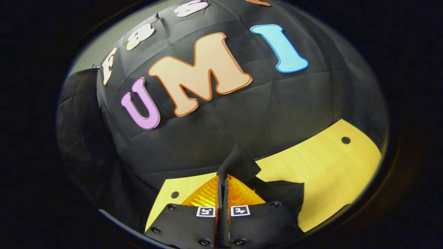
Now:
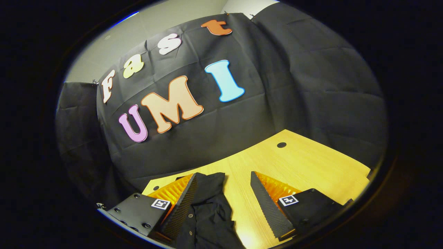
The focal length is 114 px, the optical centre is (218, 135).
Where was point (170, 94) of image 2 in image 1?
[197, 56]
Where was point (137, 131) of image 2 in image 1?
[146, 115]
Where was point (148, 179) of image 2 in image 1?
[163, 177]
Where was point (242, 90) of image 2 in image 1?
[305, 62]
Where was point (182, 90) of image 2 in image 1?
[217, 50]
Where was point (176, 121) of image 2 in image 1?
[207, 96]
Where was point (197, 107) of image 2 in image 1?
[241, 76]
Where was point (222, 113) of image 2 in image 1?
[279, 89]
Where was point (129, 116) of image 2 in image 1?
[134, 94]
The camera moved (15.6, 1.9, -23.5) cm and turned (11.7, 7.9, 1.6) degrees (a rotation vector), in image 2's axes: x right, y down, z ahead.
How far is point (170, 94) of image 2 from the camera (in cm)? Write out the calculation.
Same point in image 1: (197, 56)
Lens distortion: too large to triangulate
Depth by eye ≈ 60.7 cm
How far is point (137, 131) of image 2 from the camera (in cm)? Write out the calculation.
Same point in image 1: (146, 115)
Lens distortion: too large to triangulate
Depth by eye ≈ 68.2 cm
